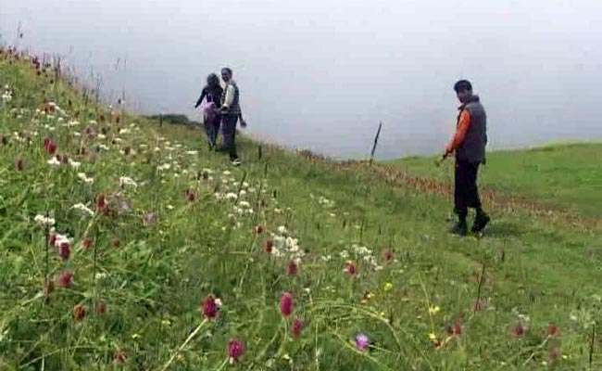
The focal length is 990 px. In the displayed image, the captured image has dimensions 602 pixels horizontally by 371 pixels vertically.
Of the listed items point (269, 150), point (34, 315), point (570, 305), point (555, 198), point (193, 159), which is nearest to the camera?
point (34, 315)

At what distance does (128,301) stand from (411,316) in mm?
2626

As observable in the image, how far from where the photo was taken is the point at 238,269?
19.1ft

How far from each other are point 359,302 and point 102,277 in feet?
6.83

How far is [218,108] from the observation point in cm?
2030

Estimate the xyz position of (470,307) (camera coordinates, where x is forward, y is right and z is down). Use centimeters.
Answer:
(859, 147, 106)

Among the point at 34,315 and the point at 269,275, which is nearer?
the point at 34,315

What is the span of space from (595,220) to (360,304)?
18385mm

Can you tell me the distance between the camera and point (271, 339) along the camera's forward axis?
4.78 m

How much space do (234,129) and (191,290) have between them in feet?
47.2

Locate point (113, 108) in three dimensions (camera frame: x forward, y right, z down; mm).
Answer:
(13227, -2502, -1019)

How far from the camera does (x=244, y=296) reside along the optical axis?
17.9 feet

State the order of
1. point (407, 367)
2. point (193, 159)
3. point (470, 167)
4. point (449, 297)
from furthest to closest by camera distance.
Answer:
point (470, 167) → point (193, 159) → point (449, 297) → point (407, 367)

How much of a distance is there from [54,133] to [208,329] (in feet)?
13.0

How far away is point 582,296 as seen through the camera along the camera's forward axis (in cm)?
1166

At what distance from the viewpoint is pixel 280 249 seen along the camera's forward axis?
6.69 metres

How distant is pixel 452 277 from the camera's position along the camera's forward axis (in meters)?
10.9

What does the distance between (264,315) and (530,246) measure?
37.8ft

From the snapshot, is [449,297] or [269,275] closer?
[269,275]

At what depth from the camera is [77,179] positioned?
6.31m

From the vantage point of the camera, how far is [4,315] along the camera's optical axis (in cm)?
420

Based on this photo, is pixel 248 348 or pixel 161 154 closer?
pixel 248 348

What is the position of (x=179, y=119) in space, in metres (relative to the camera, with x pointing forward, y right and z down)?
(25.47, -3.13, -1.70)
